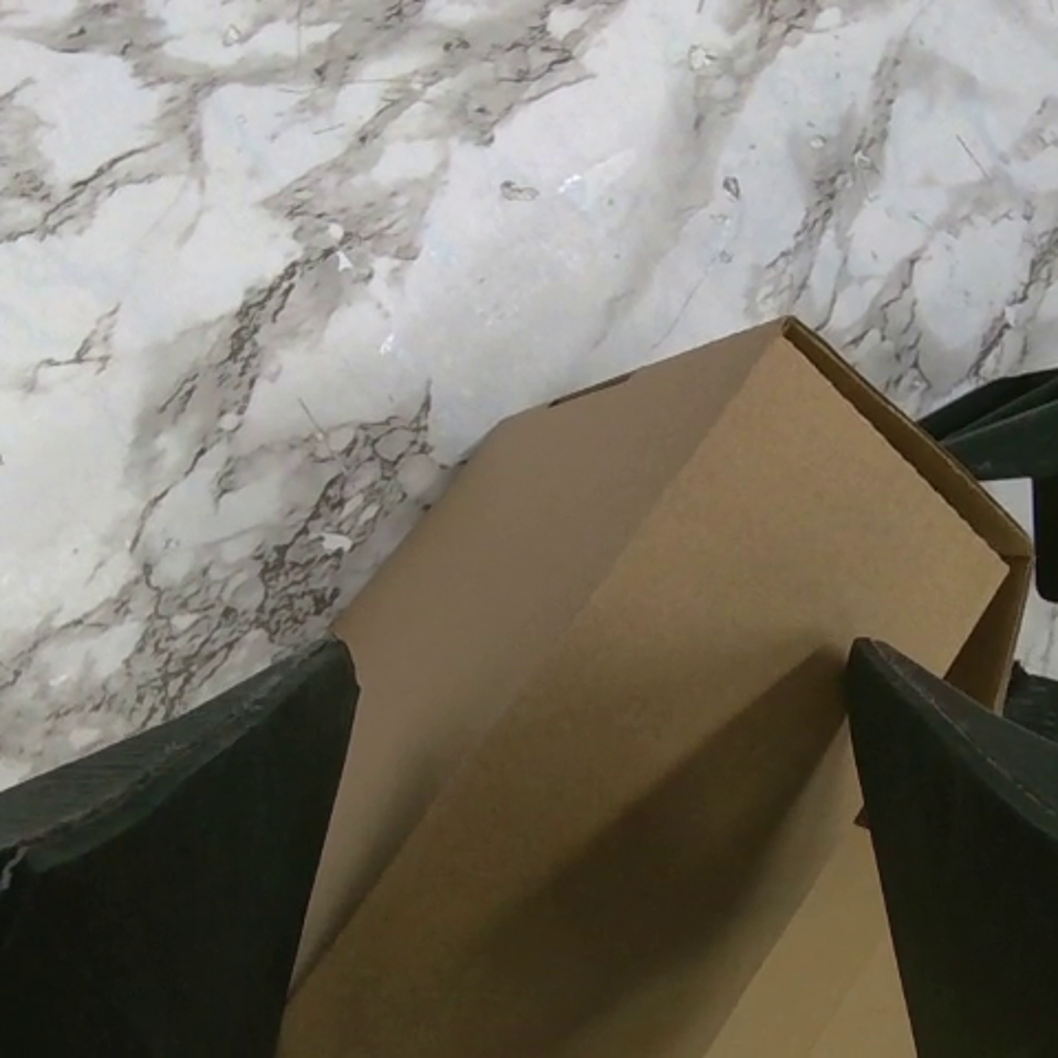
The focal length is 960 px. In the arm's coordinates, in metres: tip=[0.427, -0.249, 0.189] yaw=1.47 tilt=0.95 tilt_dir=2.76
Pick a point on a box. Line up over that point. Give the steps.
Box: pixel (708, 519)
Where the gripper would land: (597, 660)
Error right in the image ≈ 0.013 m
Error up in the image ≈ 0.022 m
Image right, in the arm's axes = (cos(yaw), sin(yaw)) = (cos(1.47), sin(1.47)) = (0.101, 0.995)
Image up, in the arm's axes = (-sin(yaw), cos(yaw)) = (-0.995, 0.101)
Move = error right × image right + error up × image up = 0.013 × (0.101, 0.995) + 0.022 × (-0.995, 0.101) = (-0.021, 0.015) m
Goal = tip + move = (0.427, -0.249) + (-0.021, 0.015) = (0.406, -0.234) m
Length of the move = √((-0.021)² + 0.015²) = 0.026 m
Already lined up (within 0.02 m)? 0.026 ≥ 0.02, so no
